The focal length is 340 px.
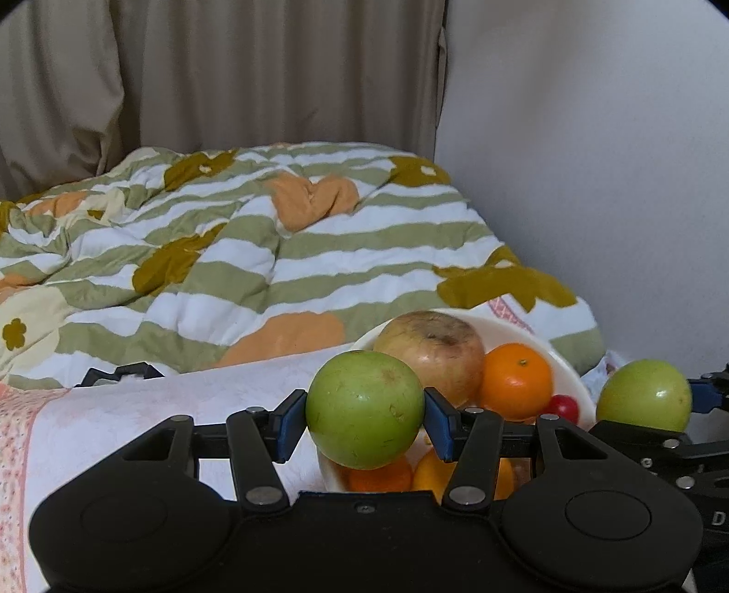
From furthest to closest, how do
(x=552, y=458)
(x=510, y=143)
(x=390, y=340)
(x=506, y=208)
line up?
(x=506, y=208), (x=510, y=143), (x=390, y=340), (x=552, y=458)

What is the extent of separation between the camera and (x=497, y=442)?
0.081 meters

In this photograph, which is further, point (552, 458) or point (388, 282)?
point (388, 282)

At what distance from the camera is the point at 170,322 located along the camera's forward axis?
17.62 inches

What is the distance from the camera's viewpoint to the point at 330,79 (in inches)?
41.73

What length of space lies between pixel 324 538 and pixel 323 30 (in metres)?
1.288

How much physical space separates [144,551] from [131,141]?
1.356 meters

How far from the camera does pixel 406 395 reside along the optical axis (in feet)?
0.419

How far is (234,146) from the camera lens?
3.741 ft

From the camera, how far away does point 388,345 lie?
205mm

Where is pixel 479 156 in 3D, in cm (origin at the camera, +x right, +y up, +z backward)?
(35.5, 43.9, -97.0)

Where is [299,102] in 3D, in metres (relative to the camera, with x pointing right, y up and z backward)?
(-0.232, 0.706, -1.095)

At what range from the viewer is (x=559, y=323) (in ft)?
1.444

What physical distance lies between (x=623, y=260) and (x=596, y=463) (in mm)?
707

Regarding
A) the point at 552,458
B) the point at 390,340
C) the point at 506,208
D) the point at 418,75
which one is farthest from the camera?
the point at 418,75

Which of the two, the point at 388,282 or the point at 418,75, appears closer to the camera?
the point at 388,282

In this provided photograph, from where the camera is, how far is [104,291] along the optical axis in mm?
516

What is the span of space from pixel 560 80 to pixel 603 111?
0.148m

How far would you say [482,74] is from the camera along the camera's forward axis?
0.840 metres

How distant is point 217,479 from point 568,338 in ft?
1.527

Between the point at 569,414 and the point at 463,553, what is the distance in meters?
0.211

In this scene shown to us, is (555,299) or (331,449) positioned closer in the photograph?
(331,449)

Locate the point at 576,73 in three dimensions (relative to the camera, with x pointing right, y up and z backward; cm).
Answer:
(47.0, 51.2, -54.3)
